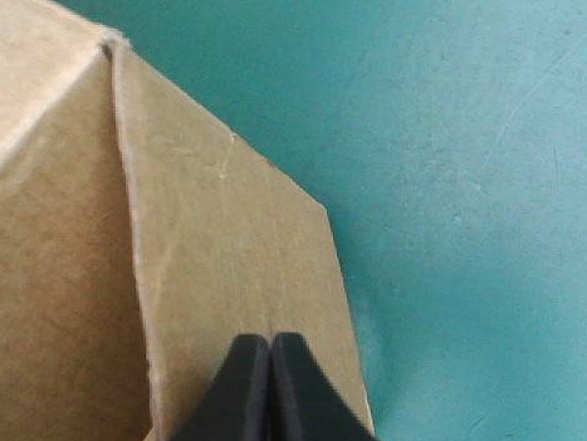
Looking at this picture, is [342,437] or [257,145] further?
[257,145]

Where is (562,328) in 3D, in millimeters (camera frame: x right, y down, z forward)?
(113, 46, 272)

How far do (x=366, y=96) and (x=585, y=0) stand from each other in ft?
0.323

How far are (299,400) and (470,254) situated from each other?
0.679ft

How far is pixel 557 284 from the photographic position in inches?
10.75

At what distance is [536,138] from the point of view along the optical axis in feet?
0.910

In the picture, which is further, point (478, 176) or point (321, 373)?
point (478, 176)

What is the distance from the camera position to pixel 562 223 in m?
0.273

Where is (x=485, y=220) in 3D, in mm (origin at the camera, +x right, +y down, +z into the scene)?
(85, 0, 282)

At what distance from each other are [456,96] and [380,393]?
0.463 ft

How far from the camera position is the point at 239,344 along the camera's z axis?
0.365 ft

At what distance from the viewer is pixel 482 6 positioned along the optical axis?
28.5 centimetres

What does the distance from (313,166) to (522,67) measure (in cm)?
10.2

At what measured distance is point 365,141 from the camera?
0.298 meters

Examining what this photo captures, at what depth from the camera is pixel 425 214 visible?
0.289m

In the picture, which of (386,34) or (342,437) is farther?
(386,34)

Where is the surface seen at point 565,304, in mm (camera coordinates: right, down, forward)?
(114, 36, 272)

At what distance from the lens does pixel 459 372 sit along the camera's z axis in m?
0.283

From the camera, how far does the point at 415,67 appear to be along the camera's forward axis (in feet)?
0.959
